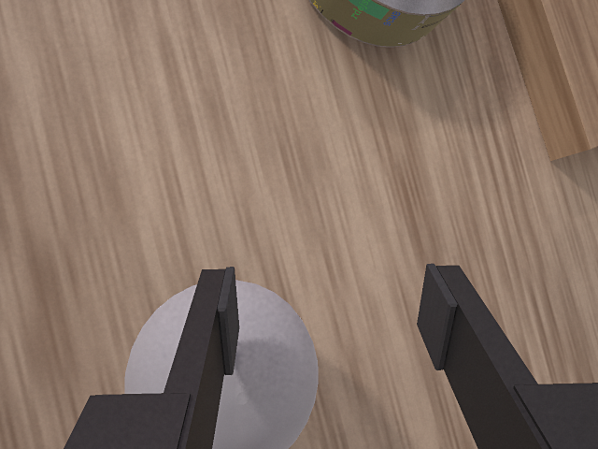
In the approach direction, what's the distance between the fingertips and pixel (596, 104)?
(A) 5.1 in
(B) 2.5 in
(A)
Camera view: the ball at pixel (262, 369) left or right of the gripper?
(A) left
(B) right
(A)
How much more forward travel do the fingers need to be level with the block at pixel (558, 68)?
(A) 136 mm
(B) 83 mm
(A)
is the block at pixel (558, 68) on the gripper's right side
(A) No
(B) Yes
(B)
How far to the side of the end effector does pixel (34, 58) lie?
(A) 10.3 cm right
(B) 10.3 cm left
(B)
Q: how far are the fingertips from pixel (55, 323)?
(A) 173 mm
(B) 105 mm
(B)
